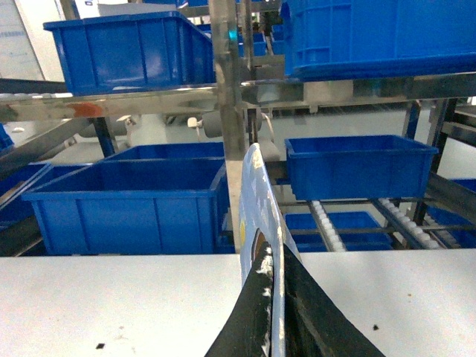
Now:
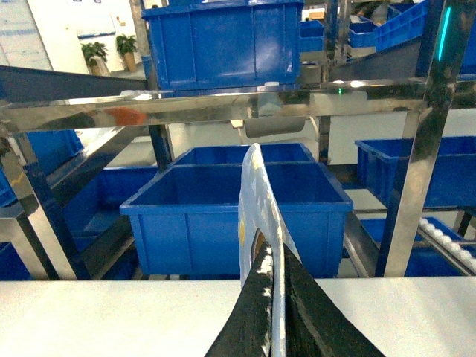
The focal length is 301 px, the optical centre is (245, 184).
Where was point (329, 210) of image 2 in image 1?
[192, 197]
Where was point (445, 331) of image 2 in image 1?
hidden
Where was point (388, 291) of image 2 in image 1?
[230, 266]
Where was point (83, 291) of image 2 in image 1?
out of view
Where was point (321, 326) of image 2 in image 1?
on the gripper
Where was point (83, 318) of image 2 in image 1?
out of view
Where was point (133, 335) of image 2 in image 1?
[10, 299]
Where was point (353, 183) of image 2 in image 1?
[284, 178]
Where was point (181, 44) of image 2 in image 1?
[80, 53]
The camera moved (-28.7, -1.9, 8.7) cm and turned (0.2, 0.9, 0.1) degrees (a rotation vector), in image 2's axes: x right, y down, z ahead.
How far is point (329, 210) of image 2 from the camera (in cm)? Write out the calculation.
Match in image 1: (192, 197)
Lens distortion: small
With the camera's turn undone = (192, 197) rotated by (-0.2, -0.9, -0.1) degrees = (187, 198)
Shift in x = 187 - 329 = -142 px
Pixels from centre = 187 - 245 = -58 px
Depth = (focal length * move right - pixels from centre * move ahead) / shift = (301 * (-28.7) - (-58) * 8.7) / (-142) = (-8638.7 - (-504.6)) / (-142) = -8134.1 / (-142) = 57.3 cm
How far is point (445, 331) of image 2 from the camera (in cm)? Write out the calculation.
Match in image 1: hidden, so can't triangulate
Depth: about 45.2 cm
